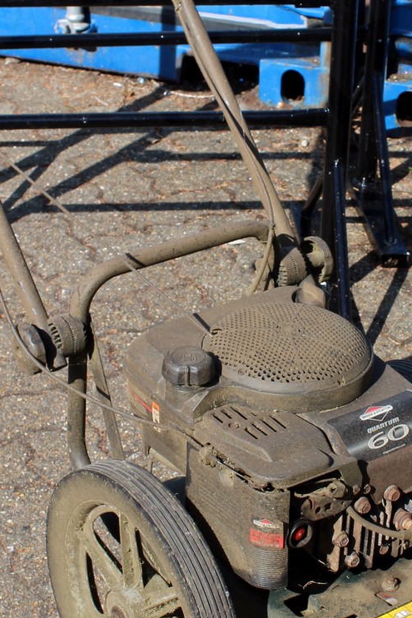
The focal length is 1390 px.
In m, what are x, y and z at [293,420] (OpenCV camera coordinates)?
(0.16, 0.21, 2.57)

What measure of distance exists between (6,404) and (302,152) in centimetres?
202

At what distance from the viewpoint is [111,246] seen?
479 cm

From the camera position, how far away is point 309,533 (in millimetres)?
2513

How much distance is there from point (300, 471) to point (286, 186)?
9.46 ft

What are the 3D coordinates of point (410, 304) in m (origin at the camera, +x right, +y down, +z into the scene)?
(0.66, -0.01, 4.48)

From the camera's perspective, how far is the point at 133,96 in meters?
5.92

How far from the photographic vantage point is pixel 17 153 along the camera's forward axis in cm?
547

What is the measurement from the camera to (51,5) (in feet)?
14.2

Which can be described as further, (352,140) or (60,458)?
(352,140)

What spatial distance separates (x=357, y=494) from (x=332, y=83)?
201cm

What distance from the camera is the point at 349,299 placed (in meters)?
4.23

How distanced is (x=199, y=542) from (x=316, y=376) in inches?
15.0

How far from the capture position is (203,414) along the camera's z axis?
2.62 meters

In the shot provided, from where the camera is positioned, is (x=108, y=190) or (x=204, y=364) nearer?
(x=204, y=364)

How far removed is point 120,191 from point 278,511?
2877 millimetres

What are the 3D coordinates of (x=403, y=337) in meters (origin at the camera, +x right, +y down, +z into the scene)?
(0.61, 0.09, 4.30)

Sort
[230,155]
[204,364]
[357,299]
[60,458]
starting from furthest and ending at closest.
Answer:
[230,155] → [357,299] → [60,458] → [204,364]

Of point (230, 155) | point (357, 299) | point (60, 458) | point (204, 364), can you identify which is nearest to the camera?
point (204, 364)

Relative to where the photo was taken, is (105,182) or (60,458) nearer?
(60,458)

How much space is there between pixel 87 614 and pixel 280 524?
0.68 meters

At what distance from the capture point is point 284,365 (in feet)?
8.68

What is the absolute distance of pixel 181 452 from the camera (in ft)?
8.99
